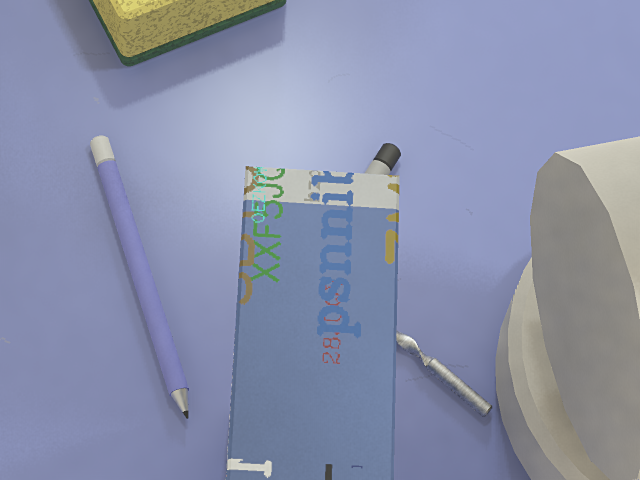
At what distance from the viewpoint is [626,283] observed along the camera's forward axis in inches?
19.59

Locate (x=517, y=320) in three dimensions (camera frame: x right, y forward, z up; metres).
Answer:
(0.067, 0.603, -0.027)

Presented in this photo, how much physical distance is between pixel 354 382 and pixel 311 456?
2.1 centimetres

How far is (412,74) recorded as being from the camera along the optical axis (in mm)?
679

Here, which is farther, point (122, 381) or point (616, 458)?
point (122, 381)

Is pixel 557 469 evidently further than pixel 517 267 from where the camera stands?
No

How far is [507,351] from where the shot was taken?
602mm

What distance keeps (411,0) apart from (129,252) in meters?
0.15

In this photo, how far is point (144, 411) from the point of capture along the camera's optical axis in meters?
0.62

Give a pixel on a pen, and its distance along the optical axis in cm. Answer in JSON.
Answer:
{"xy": [141, 272], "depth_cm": 63.0}

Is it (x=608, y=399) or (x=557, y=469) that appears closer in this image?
(x=608, y=399)

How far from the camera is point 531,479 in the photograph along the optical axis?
61.0 cm

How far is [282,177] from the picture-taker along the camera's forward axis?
1.476ft

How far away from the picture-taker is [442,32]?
0.69 meters

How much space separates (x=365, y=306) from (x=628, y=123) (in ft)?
0.88

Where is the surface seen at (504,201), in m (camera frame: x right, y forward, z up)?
(0.068, 0.659, 0.014)

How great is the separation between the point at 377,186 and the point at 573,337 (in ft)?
0.43

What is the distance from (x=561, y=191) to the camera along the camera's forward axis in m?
0.54
